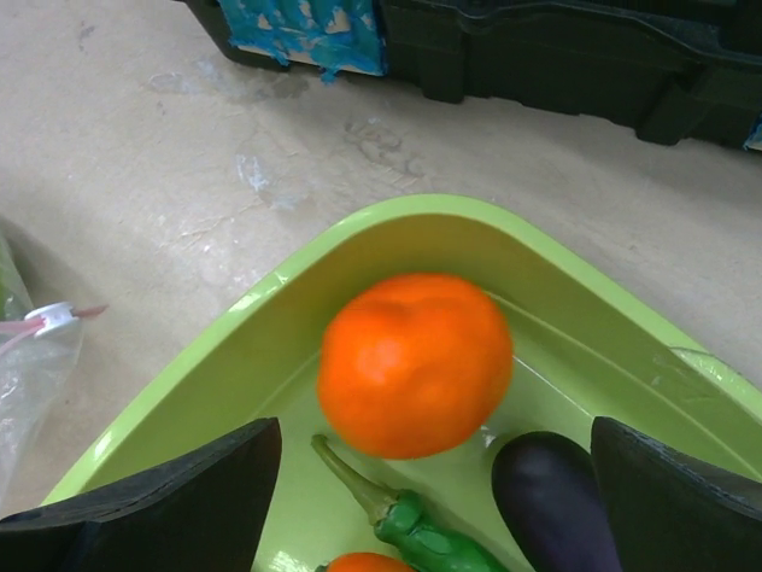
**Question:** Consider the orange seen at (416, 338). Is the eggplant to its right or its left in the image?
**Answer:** Right

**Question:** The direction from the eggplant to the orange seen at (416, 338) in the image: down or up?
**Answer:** Up

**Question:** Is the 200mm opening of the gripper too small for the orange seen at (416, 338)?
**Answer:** No

